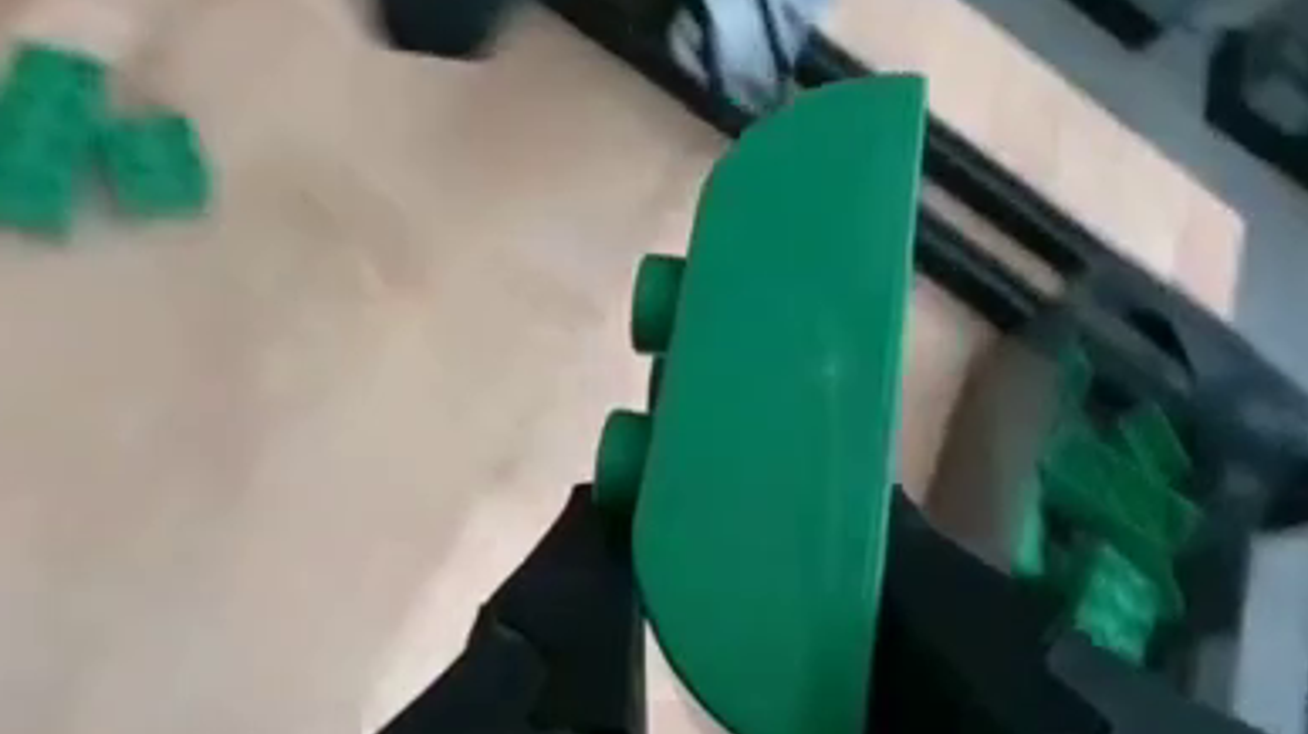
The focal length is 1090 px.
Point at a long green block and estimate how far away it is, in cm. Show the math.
Location: (785, 417)
Opposite edges: (651, 410), (893, 434)
Apparent span = sqrt((893 - 651)**2 + (434 - 410)**2) = 243 px
Actual span ~ 1.9 cm
Depth = focal length * actual span / apparent span = 1090 * 1.9 / 243 = 8.5 cm
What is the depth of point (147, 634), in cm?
33.9
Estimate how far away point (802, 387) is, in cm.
8.6
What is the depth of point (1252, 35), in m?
2.163
